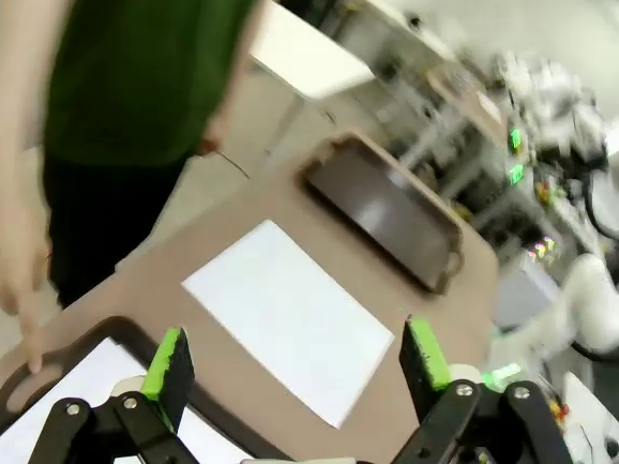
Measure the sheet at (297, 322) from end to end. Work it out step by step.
Actual size ≈ 29.8 cm
Edge pixels: (223, 252), (365, 385)
Apparent size = √((365 - 223)² + (385 - 252)²) = 195 px
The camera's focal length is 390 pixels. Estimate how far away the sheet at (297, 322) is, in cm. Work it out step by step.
Distance = focal length × actual size / apparent size = 390 × 29.8 / 195 = 59.6 cm
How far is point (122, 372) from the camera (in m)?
0.399
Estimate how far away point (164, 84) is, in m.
0.499
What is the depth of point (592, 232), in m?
1.863
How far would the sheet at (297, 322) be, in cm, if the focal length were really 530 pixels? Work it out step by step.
Distance = focal length × actual size / apparent size = 530 × 29.8 / 195 = 81.0 cm
